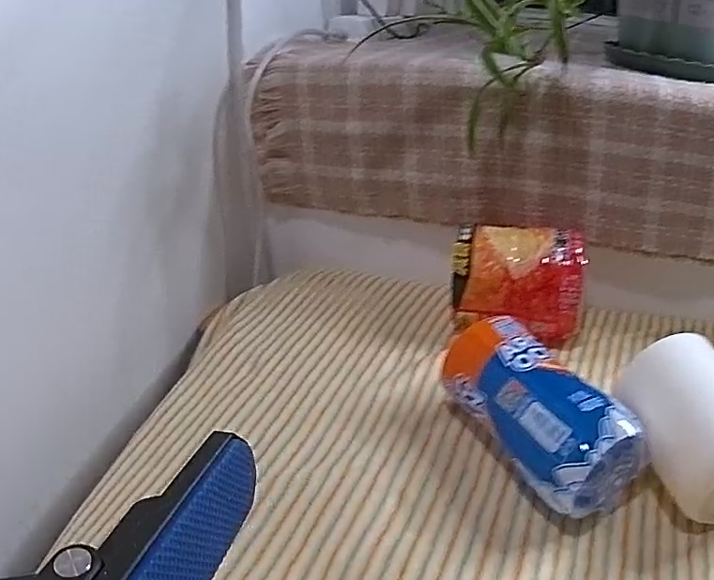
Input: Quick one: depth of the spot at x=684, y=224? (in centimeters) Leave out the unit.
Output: 38.7
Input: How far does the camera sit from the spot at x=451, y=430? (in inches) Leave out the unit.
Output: 13.7
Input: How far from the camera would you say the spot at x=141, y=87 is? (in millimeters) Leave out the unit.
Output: 397
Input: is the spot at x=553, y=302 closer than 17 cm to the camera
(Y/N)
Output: N
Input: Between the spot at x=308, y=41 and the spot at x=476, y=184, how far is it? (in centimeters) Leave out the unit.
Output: 22.8
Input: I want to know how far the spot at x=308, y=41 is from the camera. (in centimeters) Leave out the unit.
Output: 52.4
